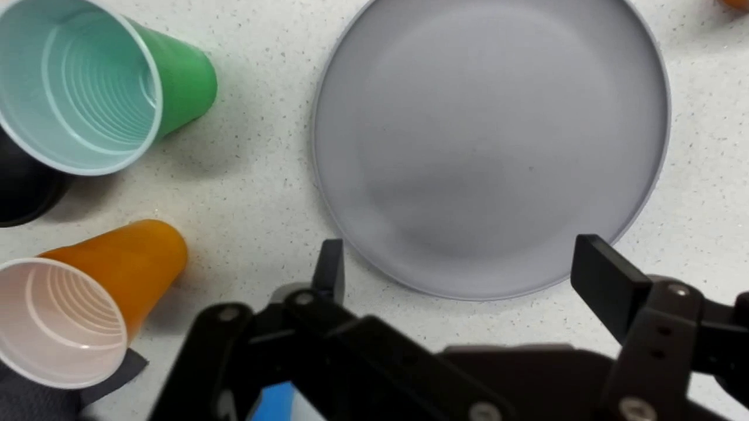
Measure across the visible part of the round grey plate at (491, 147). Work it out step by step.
Actual size ≈ 26.8 cm
Edge pixels: (311, 150), (666, 150)
Size in the image = 666 - 311 = 355 px
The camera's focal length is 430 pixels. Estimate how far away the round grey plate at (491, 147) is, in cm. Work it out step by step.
Depth = focal length × actual size / size in the image = 430 × 26.8 / 355 = 32.5 cm
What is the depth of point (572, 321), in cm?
38.4
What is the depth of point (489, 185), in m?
0.344
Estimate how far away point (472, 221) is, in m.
0.354
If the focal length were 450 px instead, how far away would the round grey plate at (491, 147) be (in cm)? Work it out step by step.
Depth = focal length × actual size / size in the image = 450 × 26.8 / 355 = 34.0 cm
